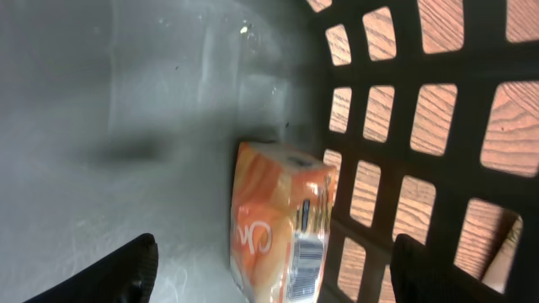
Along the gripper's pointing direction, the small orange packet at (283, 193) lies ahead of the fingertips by 1.1 centimetres.
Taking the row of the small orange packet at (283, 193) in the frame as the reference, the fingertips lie below it.
